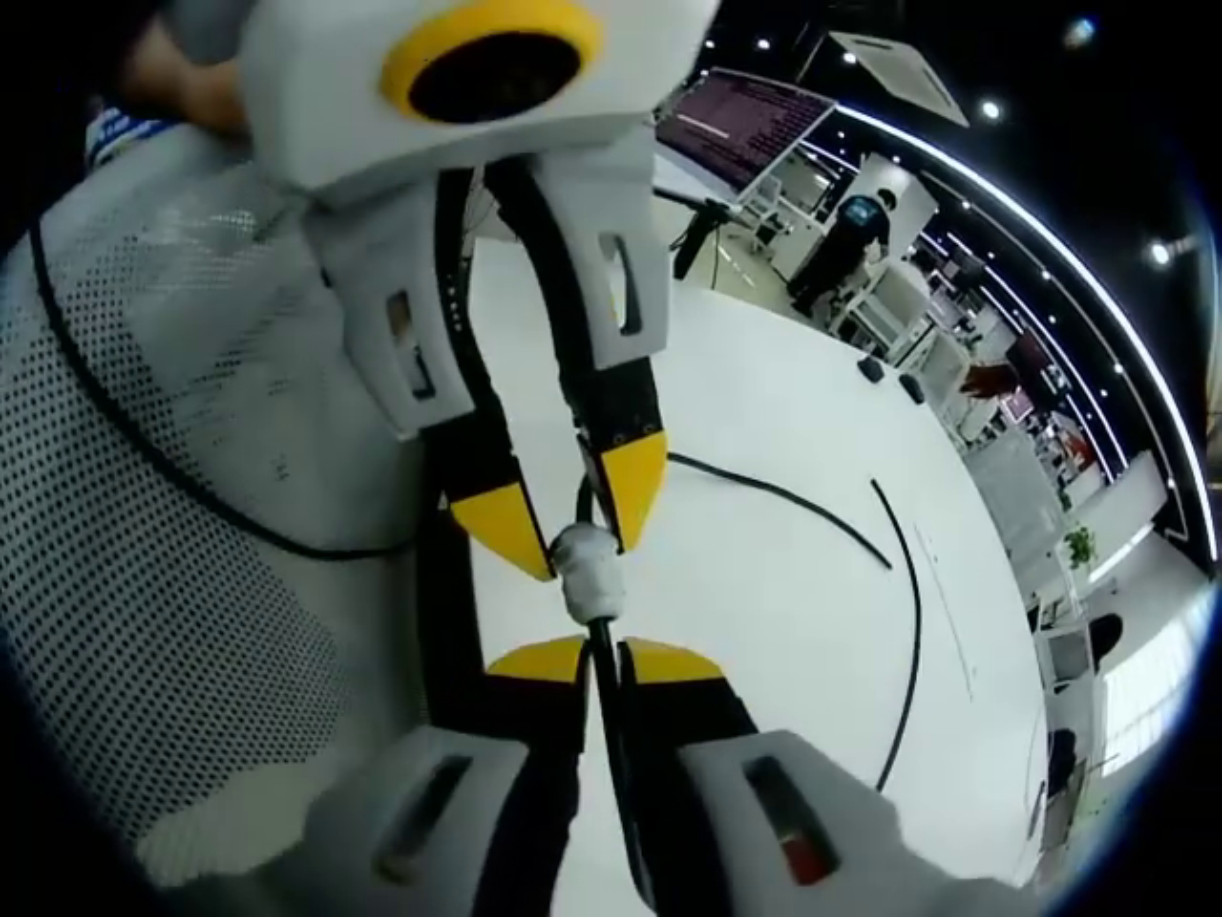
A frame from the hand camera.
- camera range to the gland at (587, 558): 11.9 centimetres.
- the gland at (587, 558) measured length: 3.1 centimetres.
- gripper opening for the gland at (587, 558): 1.9 centimetres.
